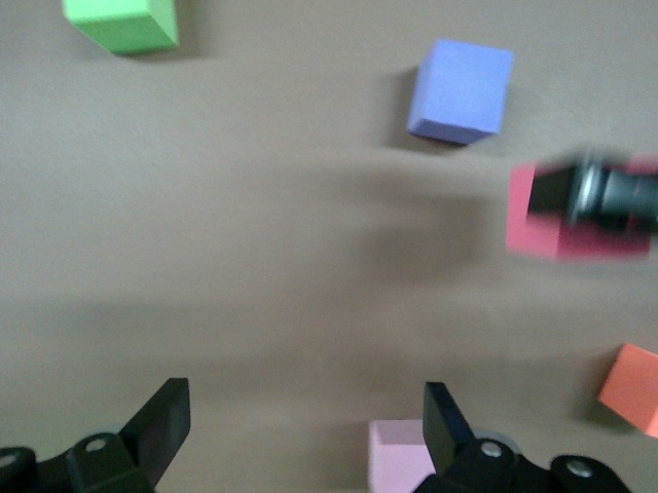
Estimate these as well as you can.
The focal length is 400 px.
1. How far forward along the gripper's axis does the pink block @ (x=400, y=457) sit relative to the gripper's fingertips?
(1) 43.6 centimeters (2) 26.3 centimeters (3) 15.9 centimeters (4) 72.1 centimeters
(3)
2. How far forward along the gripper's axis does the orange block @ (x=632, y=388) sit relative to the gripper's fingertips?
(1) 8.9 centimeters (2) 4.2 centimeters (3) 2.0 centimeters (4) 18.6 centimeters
(4)
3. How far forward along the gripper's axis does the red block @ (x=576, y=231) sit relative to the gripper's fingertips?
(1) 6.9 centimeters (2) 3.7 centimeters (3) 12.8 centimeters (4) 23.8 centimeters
(2)
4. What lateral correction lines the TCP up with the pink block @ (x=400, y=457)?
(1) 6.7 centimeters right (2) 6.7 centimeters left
(1)
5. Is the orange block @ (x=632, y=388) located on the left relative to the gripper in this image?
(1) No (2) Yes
(1)
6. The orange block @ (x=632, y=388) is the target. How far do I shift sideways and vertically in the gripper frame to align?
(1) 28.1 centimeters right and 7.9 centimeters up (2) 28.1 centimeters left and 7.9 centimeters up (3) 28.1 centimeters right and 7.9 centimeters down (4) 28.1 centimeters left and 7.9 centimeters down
(3)
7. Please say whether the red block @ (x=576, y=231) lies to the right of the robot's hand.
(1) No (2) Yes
(2)
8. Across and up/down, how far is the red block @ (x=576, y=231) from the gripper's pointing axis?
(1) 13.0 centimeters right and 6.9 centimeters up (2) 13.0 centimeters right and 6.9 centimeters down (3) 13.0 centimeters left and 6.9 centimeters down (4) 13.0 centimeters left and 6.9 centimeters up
(1)
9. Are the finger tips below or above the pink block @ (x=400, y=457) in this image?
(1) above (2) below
(1)
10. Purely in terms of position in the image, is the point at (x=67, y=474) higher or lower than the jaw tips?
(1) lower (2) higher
(1)
